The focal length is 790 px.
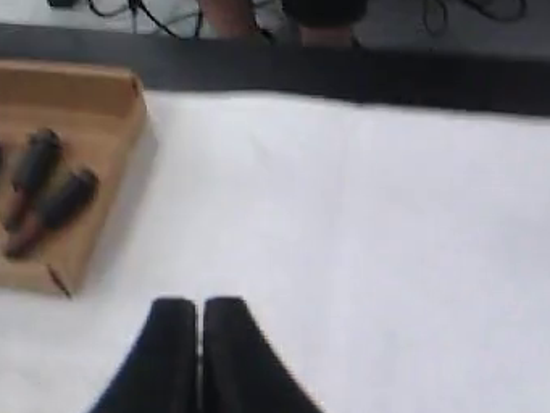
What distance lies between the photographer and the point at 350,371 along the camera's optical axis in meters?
0.449

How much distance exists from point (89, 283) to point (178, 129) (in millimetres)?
134

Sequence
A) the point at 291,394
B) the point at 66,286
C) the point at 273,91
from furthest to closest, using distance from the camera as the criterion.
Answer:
the point at 273,91 → the point at 66,286 → the point at 291,394

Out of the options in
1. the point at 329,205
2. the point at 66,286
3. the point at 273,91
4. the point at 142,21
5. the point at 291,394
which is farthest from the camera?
the point at 142,21

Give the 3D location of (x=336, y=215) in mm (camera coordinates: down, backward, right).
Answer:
(5, -512, 39)

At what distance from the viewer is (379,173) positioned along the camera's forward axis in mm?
530

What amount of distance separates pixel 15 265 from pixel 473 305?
0.265 m

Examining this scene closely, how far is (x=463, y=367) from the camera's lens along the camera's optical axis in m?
0.447

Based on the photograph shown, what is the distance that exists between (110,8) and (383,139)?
130.2 cm

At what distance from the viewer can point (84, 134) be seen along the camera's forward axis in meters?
0.559

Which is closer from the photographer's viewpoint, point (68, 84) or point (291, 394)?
point (291, 394)

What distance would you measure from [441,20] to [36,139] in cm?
119.7

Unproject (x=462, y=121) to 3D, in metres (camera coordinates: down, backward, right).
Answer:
(-0.058, -0.549, 0.126)

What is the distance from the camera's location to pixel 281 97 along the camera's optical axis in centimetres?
57.9

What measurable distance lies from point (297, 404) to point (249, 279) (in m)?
0.400

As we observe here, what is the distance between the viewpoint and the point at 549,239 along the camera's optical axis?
491 millimetres

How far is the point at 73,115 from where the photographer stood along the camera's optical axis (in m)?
0.569

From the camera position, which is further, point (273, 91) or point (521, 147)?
point (273, 91)

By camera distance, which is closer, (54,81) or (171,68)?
(54,81)

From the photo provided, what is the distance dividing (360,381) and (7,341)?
0.209 metres

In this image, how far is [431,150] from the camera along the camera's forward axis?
537 mm

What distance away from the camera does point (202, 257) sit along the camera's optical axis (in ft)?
1.641

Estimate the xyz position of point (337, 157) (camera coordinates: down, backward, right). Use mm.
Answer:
(-33, -539, 42)
